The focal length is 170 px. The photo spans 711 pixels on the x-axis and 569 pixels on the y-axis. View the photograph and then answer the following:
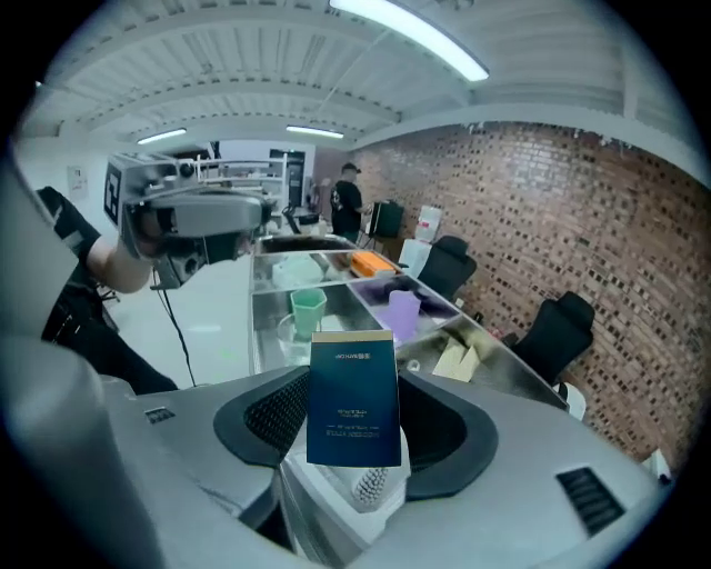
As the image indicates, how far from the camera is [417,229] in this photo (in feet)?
8.81

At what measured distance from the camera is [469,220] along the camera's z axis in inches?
83.60

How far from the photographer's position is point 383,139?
3.50 m

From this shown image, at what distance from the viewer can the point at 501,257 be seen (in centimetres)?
176.4

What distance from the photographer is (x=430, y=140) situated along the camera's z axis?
237.4 cm

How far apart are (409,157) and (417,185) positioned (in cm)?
72.1

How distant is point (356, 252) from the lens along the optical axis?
2.465 feet

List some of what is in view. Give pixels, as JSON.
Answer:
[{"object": "purple cup", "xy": [403, 312]}, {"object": "green cup", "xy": [309, 306]}, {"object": "white brush", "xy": [373, 483]}, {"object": "small dark blue box", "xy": [353, 398]}]

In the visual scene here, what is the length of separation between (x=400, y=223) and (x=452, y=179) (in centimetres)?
130.1

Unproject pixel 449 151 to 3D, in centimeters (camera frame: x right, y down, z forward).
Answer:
(170.8, -227.3, 212.1)

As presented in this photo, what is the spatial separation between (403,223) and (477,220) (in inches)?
65.15

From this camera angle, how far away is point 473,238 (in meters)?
2.11

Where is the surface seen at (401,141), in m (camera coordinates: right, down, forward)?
(1.206, -3.276, 3.002)

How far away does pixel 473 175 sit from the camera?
1.88 metres

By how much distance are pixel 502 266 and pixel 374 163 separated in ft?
13.46

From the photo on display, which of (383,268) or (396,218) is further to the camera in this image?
(396,218)

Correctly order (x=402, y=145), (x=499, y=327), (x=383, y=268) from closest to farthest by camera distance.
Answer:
(x=383, y=268), (x=499, y=327), (x=402, y=145)
